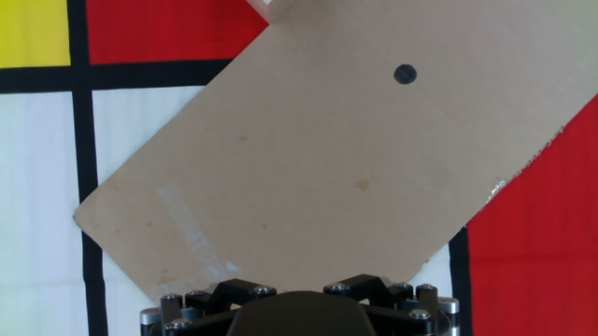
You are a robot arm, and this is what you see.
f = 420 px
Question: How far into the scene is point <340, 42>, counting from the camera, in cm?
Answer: 43.6 cm

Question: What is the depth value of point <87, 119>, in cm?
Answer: 43.3 cm

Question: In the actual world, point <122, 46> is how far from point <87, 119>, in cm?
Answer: 8.4 cm

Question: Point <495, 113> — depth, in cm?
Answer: 44.2 cm

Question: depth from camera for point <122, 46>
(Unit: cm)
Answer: 43.3 cm

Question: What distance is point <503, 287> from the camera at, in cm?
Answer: 44.7 cm

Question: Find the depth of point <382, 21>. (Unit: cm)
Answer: 43.7 cm

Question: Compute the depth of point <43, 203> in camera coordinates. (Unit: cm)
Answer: 43.2 cm

